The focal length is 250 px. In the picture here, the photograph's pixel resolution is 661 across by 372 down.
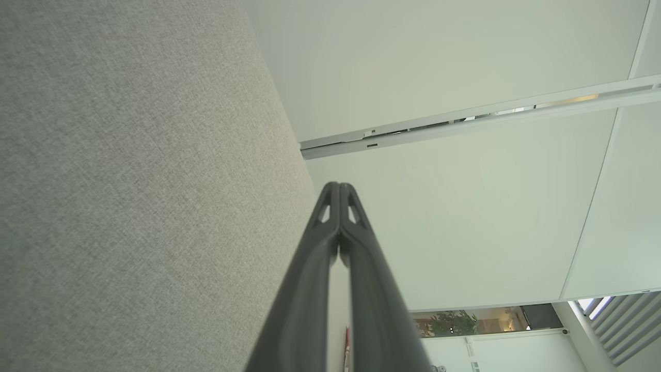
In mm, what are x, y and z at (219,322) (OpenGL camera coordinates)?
(-97, -129, -218)

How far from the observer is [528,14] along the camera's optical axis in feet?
1.974

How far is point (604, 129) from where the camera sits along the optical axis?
70.3cm

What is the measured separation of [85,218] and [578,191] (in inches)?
47.19

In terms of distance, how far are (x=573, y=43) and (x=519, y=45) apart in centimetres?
13.5

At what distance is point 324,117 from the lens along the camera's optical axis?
822 millimetres

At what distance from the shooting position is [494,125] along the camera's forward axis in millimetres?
760

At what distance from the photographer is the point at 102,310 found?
0.139 m

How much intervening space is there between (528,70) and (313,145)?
667 mm

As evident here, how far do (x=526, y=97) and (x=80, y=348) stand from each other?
96.5 centimetres

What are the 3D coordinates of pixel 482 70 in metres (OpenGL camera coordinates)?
(0.426, 0.297, -0.686)

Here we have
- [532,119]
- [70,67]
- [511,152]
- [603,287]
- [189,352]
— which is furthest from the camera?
[603,287]

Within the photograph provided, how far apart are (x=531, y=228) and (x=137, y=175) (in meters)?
1.195

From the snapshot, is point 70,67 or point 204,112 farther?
point 204,112

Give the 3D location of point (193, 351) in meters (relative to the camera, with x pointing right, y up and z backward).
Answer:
(-0.107, -0.137, -0.191)

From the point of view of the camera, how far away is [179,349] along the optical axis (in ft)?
0.595

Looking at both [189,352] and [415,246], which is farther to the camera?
[415,246]

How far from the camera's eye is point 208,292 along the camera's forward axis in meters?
0.211

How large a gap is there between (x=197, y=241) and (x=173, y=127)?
94mm

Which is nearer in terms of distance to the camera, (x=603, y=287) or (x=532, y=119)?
(x=532, y=119)

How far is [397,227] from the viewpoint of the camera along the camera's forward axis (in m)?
1.027

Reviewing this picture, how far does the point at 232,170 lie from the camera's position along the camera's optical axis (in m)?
0.258

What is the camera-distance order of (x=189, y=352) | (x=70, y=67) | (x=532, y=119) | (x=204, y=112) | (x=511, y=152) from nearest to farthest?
(x=70, y=67), (x=189, y=352), (x=204, y=112), (x=532, y=119), (x=511, y=152)
